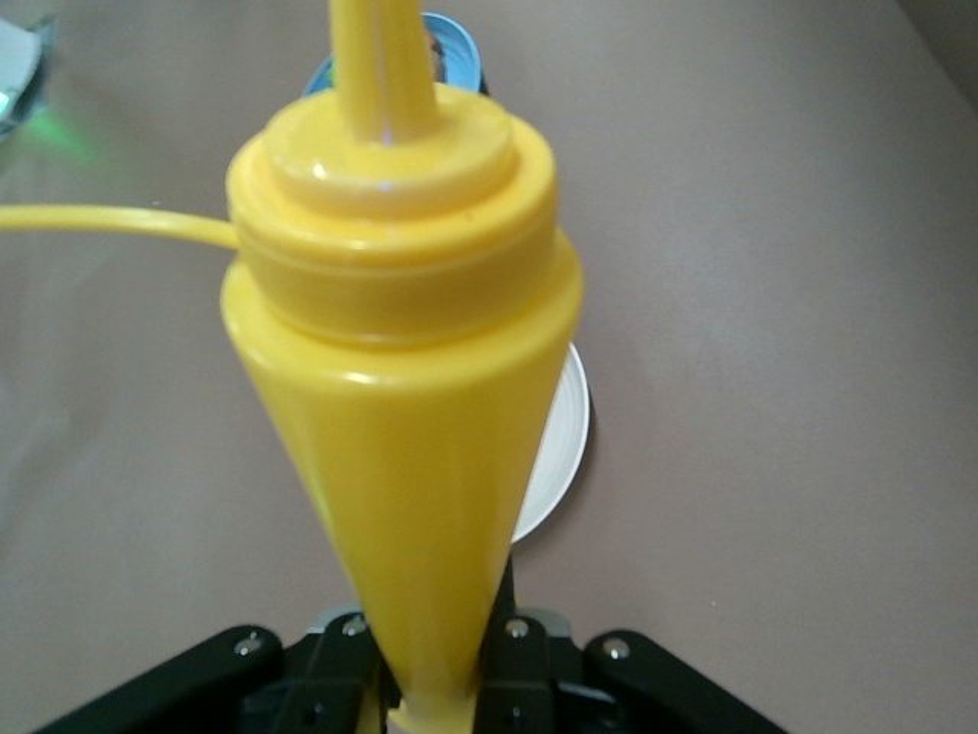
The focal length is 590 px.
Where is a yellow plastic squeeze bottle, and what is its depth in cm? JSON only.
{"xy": [402, 294], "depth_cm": 5.9}
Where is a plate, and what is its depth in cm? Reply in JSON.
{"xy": [566, 435], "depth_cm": 40.1}
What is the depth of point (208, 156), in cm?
64.1
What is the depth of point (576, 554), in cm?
39.4
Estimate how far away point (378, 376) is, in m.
0.06
